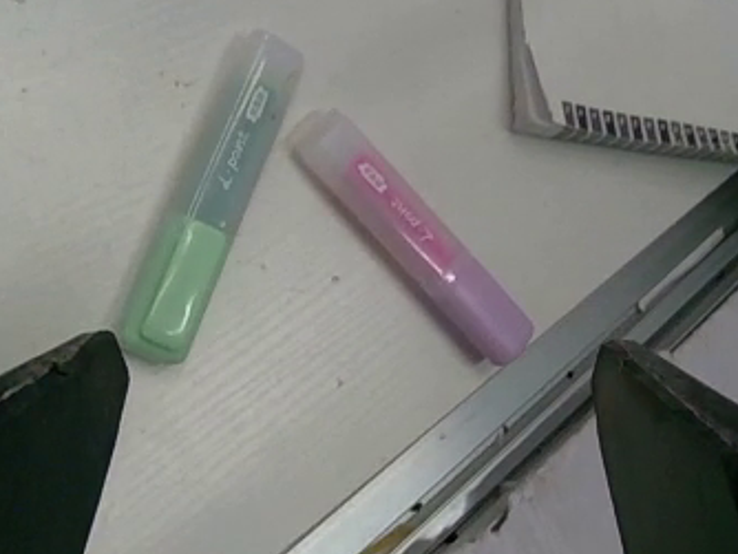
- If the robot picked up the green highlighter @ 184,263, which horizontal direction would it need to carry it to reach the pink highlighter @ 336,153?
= right
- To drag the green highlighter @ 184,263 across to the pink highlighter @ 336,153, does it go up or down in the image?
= up
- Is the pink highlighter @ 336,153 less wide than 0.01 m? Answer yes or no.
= No
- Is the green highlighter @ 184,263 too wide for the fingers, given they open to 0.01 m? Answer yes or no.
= Yes
